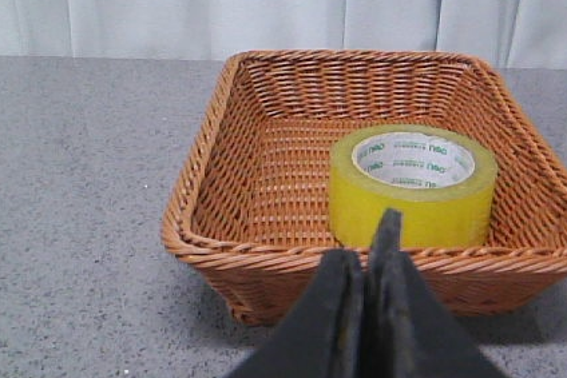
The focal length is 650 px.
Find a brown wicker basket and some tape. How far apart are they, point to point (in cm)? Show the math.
Brown wicker basket: at (245, 218), depth: about 45.2 cm
Tape: at (432, 174), depth: about 47.0 cm
Difference across the image: about 13.4 cm
Depth difference = 47.0 - 45.2 = 1.8 cm
Straight-line distance = sqrt(difference across the image^2 + depth difference^2) = sqrt(13.4^2 + 1.8^2) = 13.5 cm
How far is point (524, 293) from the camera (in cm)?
37.0
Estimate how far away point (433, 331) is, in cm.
8.6
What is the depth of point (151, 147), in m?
0.570
